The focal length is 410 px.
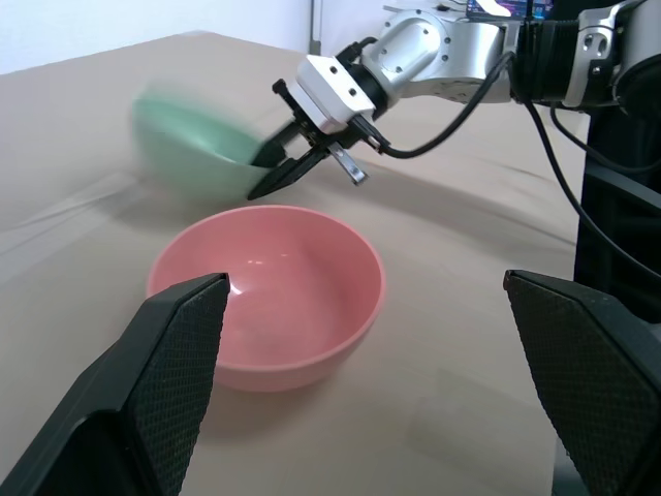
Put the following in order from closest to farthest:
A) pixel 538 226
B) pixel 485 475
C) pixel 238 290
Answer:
pixel 485 475, pixel 238 290, pixel 538 226

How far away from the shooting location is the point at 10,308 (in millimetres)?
272

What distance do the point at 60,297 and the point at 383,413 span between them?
9.17 inches

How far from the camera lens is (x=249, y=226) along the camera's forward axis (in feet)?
0.952

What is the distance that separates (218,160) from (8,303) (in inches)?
6.90

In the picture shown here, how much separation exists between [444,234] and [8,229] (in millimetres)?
371

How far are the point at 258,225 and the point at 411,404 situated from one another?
6.15 inches

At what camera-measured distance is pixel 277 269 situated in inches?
11.71

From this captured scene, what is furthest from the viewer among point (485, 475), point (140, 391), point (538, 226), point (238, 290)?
point (538, 226)

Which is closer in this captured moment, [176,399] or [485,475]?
[176,399]

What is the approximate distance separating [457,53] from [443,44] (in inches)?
0.49

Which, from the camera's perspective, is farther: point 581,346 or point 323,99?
point 323,99

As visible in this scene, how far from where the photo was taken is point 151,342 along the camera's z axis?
66mm

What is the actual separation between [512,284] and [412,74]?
0.861ft

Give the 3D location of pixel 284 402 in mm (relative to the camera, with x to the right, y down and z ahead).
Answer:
(-26, 85, 227)

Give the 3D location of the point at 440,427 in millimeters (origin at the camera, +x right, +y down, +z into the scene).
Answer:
(60, 97, 221)

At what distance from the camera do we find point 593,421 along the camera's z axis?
0.228 ft

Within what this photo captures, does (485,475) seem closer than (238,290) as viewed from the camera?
Yes

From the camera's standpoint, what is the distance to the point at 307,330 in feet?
0.865

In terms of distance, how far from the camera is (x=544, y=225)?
0.381 metres

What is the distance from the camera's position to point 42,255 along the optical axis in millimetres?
313

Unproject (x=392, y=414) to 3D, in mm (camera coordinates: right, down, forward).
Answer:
(34, 92, 225)

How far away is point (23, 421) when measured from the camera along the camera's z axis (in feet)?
0.703
